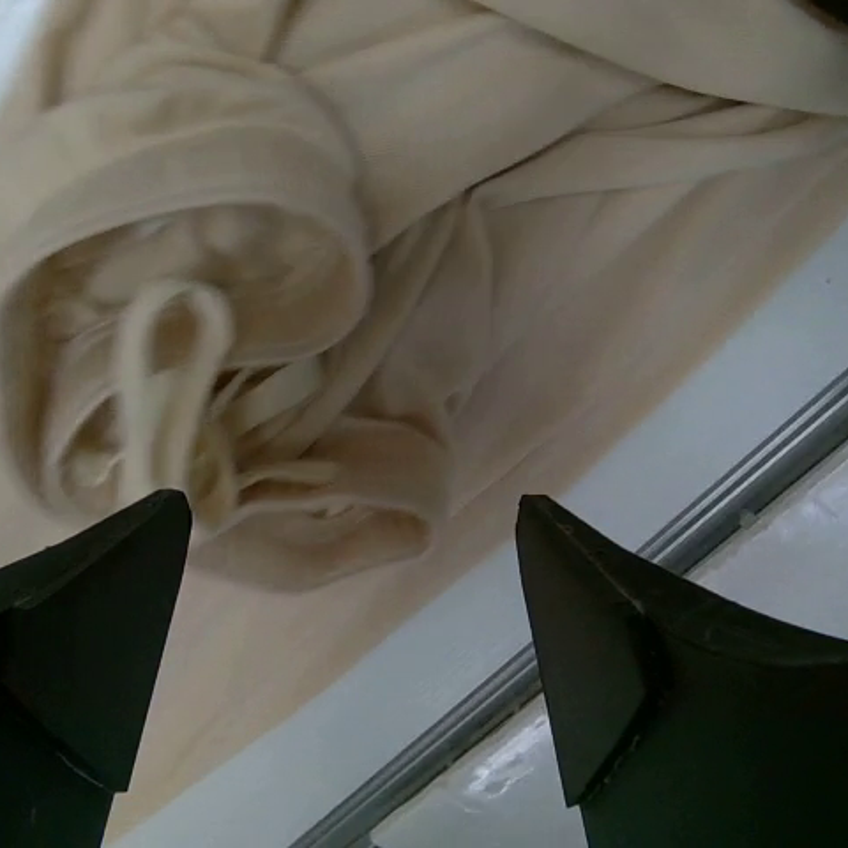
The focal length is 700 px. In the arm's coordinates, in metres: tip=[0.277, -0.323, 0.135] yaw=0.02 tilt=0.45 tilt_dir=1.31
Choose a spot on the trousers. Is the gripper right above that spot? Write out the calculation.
Trousers: at (405, 230)
Spot straight below the gripper: (324, 359)
Offset right in the picture ≈ 0.029 m
Offset up in the picture ≈ 0.040 m
Picture right, in the arm's axes = (cos(yaw), sin(yaw)) = (cos(0.02), sin(0.02)) = (1.000, 0.020)
Picture up, in the arm's axes = (-sin(yaw), cos(yaw)) = (-0.020, 1.000)
Move = offset right × picture right + offset up × picture up = 0.029 × (1.000, 0.020) + 0.040 × (-0.020, 1.000) = (0.028, 0.041) m
Target = tip + move = (0.277, -0.323) + (0.028, 0.041) = (0.305, -0.282) m
Length of the move = √(0.028² + 0.041²) = 0.050 m
Lined up (within 0.02 m)? 0.050 ≥ 0.02, so no
